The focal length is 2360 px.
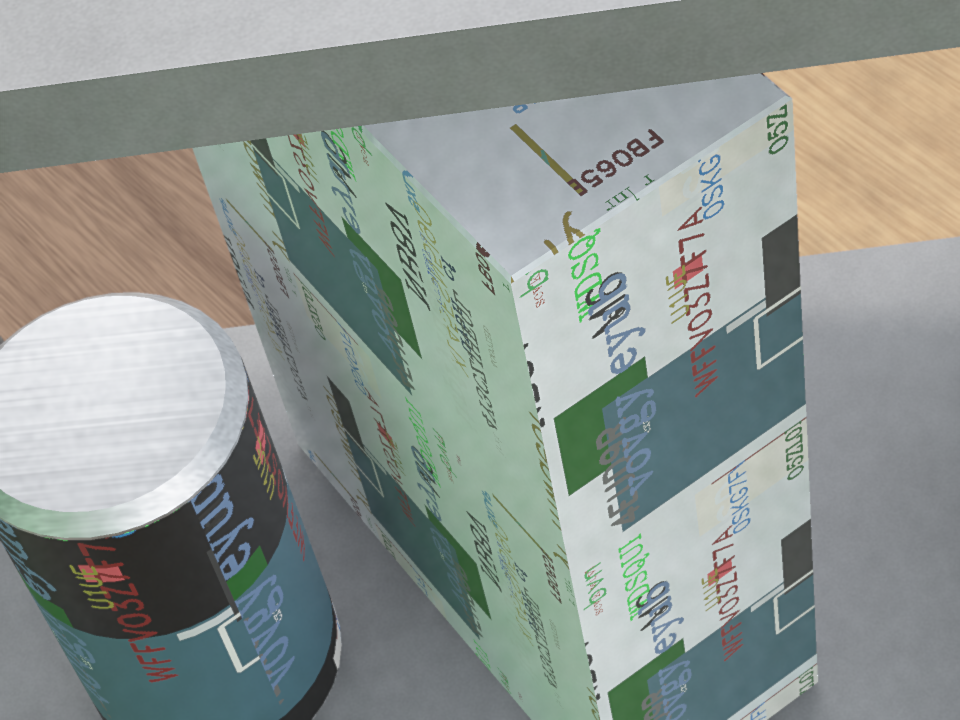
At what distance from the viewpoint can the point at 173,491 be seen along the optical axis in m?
0.506

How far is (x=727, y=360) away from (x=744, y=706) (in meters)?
0.141

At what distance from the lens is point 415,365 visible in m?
0.491

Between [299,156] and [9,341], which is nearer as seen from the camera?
[299,156]

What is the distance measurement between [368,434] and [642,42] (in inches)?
9.84

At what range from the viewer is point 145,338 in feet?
1.737

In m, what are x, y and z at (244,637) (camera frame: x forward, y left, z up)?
(0.555, 0.055, -0.065)

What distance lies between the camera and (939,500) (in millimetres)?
619

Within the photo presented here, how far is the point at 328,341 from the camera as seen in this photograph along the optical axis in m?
0.548

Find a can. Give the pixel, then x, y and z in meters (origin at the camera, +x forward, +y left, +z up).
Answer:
(159,517), at (0.506, 0.069, -0.034)

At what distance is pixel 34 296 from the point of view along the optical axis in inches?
43.89

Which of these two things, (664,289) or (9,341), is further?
(9,341)

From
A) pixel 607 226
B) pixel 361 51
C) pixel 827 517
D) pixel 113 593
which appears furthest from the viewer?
pixel 827 517

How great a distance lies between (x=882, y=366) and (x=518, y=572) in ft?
0.557

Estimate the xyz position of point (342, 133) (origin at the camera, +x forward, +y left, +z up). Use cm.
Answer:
(43.8, 2.5, 4.2)

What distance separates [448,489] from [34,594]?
0.329ft

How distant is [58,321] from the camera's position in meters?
0.536

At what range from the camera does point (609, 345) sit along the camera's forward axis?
0.433 m
